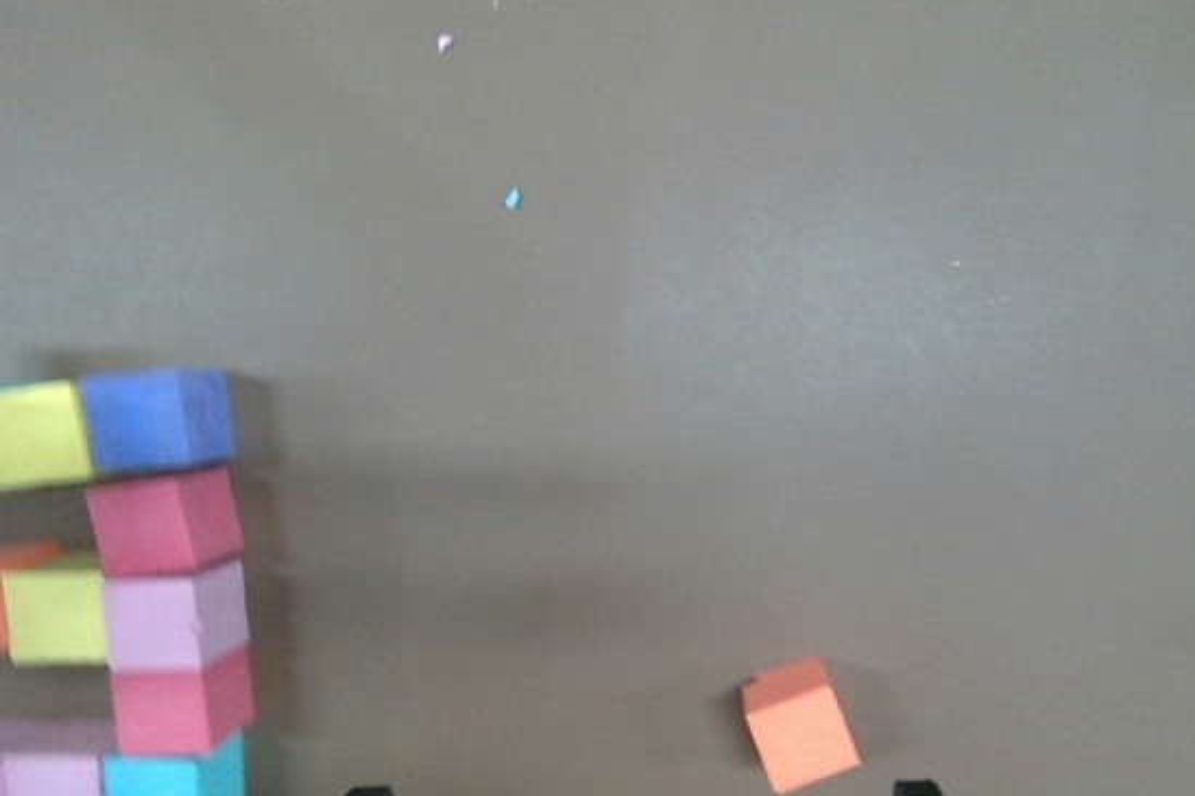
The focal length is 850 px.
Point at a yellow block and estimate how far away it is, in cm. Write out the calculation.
Location: (46, 450)
Opposite edges: (37, 385), (48, 485)
Size in the image = √((48 − 37)² + (485 − 385)²) = 101 px
Real size ≈ 6.2 cm
Depth = focal length × real size ÷ size in the image = 850 × 6.2 ÷ 101 = 52.2 cm
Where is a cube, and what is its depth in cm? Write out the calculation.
Location: (797, 722)
Opposite edges: (776, 667), (818, 779)
Size in the image = √((818 − 776)² + (779 − 667)²) = 120 px
Real size ≈ 8.1 cm
Depth = focal length × real size ÷ size in the image = 850 × 8.1 ÷ 120 = 57.4 cm
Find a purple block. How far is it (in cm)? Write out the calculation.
Location: (166, 622)
Opposite edges: (172, 575), (181, 669)
Size in the image = √((181 − 172)² + (669 − 575)²) = 94 px
Real size ≈ 6.2 cm
Depth = focal length × real size ÷ size in the image = 850 × 6.2 ÷ 94 = 56.1 cm
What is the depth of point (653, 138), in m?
0.565
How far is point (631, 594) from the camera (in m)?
0.606
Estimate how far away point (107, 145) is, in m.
0.562
